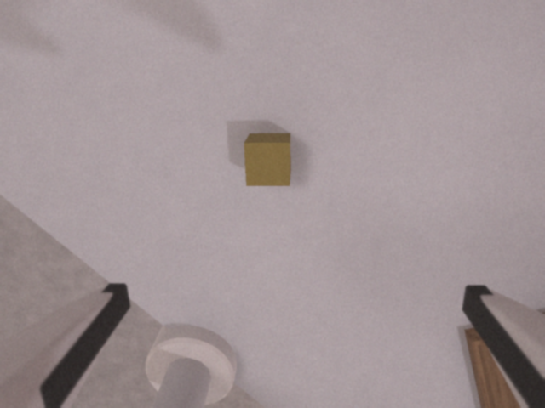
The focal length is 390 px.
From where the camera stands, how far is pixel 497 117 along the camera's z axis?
287 mm

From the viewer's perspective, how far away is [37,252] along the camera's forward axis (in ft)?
4.754

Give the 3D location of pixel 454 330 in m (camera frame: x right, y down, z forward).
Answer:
(0.172, 0.119, 0.364)

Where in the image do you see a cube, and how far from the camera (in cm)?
(267, 159), 27.8 cm

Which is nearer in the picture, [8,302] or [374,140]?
[374,140]

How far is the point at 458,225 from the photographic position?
0.323m

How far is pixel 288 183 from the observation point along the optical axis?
0.284 meters

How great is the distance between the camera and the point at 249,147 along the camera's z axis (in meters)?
0.276

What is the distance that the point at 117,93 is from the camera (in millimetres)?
300

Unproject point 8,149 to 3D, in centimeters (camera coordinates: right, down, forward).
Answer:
(-22.3, -4.6, 32.5)

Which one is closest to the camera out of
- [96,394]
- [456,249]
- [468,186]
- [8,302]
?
[468,186]

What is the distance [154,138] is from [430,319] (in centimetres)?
29.6

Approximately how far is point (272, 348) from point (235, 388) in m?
1.420

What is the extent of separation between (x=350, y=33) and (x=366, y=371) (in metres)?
0.317

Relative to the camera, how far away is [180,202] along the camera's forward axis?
0.333 m

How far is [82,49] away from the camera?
0.290 metres

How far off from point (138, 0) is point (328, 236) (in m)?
0.234

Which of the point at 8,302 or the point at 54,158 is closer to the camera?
the point at 54,158
